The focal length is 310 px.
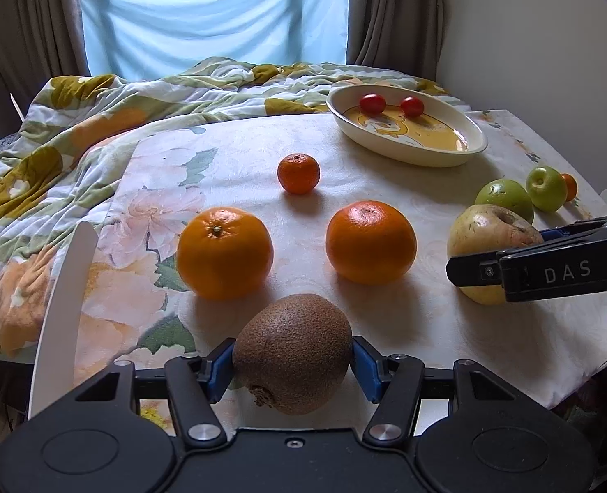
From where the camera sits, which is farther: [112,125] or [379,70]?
[379,70]

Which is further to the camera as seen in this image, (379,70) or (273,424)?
(379,70)

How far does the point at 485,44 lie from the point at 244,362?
55.09 inches

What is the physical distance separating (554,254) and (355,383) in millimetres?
120

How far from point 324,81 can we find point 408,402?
1.082 metres

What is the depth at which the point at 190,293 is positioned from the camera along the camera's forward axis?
18.8 cm

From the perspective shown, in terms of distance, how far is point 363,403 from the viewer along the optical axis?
14.4 cm

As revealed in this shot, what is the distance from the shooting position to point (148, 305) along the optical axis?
0.591ft

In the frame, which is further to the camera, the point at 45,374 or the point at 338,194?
the point at 338,194

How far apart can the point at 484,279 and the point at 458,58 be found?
142.2cm

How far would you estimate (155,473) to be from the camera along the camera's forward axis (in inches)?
1.58

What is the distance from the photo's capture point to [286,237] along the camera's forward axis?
22.4 cm

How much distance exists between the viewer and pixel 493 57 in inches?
34.28

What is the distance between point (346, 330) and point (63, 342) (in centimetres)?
16.6

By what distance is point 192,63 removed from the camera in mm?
1254

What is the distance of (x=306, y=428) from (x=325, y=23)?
5.515 feet

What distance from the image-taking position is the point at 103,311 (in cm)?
17.1

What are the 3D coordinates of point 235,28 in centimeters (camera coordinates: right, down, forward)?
(-31.3, -106.4, 118.4)

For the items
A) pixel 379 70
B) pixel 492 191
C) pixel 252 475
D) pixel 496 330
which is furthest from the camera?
pixel 379 70

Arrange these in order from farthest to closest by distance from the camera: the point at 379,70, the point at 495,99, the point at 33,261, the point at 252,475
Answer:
the point at 379,70 > the point at 495,99 > the point at 33,261 > the point at 252,475

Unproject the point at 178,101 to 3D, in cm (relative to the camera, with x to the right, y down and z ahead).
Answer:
(-36.7, -44.3, 79.1)

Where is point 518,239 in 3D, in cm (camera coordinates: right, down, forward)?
(12.6, -0.7, 14.9)

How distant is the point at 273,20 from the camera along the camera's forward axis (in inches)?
47.26
